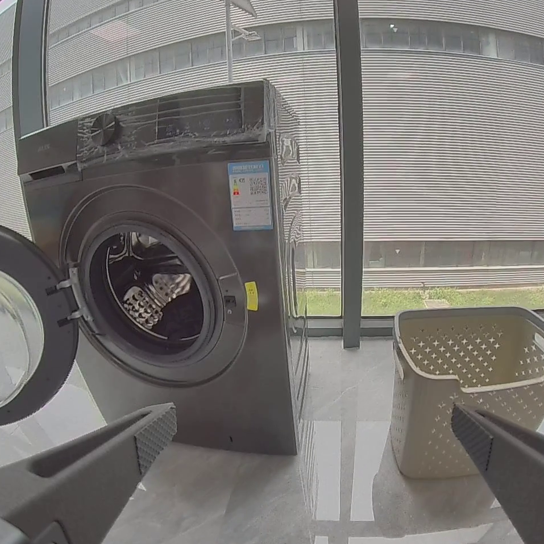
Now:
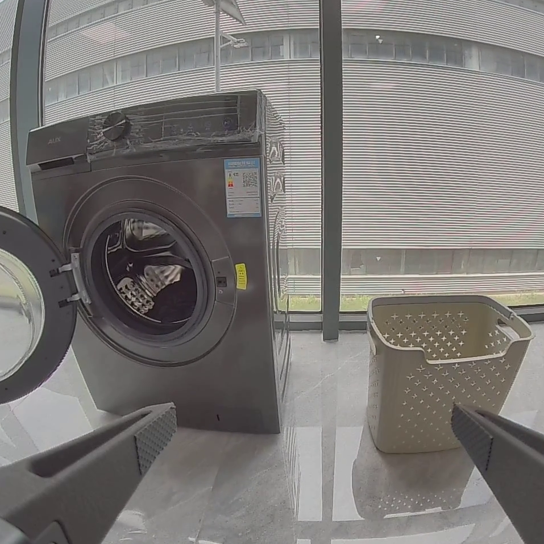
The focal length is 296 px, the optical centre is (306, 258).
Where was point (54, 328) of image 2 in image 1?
[54, 349]
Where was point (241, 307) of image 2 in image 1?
[253, 324]
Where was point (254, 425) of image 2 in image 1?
[269, 447]
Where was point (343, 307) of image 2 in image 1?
[365, 311]
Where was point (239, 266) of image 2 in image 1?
[248, 285]
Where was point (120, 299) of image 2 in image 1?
[125, 314]
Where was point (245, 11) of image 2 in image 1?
[257, 5]
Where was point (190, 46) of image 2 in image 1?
[195, 40]
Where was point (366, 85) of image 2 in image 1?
[383, 75]
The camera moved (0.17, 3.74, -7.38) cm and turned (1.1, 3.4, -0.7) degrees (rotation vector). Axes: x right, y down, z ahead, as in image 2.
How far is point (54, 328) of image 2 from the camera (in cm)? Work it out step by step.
Match in image 1: (54, 349)
Lens distortion: too large to triangulate
Depth: about 55.4 cm
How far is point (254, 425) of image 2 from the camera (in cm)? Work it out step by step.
Match in image 1: (269, 447)
Lens distortion: too large to triangulate
Depth: about 71.8 cm
